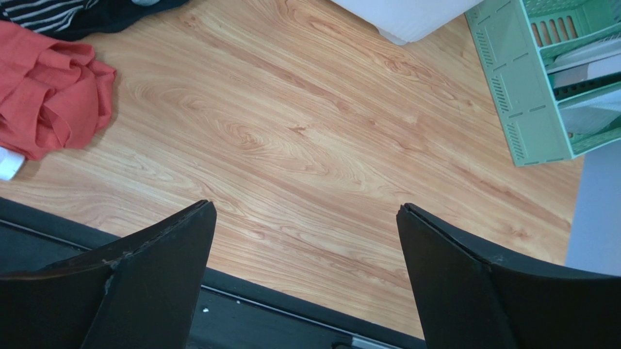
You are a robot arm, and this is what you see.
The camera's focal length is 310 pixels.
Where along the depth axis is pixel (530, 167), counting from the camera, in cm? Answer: 53.0 cm.
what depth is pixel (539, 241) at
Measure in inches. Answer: 20.4 in.
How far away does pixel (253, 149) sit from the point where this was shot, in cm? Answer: 40.3 cm.
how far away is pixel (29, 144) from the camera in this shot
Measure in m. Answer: 0.309 m.
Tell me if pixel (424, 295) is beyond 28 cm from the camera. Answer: No.
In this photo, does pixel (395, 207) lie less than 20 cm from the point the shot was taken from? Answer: No.
